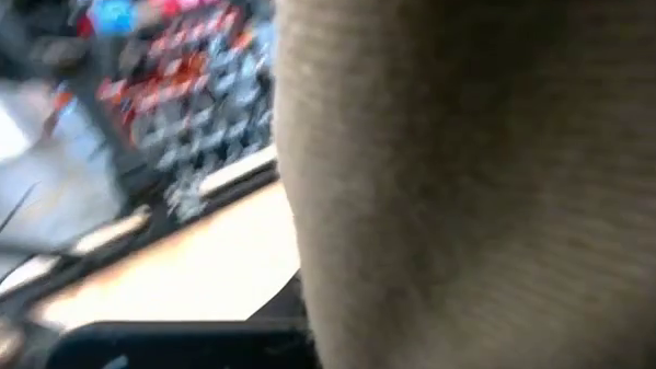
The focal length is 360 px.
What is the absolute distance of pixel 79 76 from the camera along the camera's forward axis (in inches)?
14.59

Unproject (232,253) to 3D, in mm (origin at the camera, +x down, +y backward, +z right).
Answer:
(114, -584, -157)

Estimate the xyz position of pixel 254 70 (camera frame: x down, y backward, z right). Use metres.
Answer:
(-0.800, -2.501, -0.516)

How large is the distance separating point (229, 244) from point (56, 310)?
0.308 m

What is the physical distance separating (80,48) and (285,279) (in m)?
0.362

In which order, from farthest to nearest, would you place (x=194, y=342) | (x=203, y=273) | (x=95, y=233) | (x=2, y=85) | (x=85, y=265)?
(x=95, y=233), (x=85, y=265), (x=203, y=273), (x=2, y=85), (x=194, y=342)

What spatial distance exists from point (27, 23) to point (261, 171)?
49.3 cm

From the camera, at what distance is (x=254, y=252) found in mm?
569

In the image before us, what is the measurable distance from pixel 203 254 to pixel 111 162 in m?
0.233

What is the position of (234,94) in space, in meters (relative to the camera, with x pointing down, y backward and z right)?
(-0.620, -2.457, -0.643)

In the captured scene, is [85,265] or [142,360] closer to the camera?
[142,360]

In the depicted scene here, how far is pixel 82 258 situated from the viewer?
25.54 inches

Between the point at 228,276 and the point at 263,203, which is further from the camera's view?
the point at 263,203

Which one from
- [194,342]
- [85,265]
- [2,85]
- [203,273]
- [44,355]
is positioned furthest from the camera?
[85,265]

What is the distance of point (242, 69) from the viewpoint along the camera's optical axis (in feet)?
8.054

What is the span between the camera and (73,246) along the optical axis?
0.680 metres

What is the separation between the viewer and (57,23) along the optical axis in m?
0.355

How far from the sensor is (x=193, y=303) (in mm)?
505

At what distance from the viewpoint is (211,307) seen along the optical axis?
19.20 inches

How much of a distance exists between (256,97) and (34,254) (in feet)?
6.809

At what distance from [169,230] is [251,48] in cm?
206.6

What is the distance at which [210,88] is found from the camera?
2.358 metres

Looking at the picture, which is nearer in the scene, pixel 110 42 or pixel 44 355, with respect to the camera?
pixel 110 42
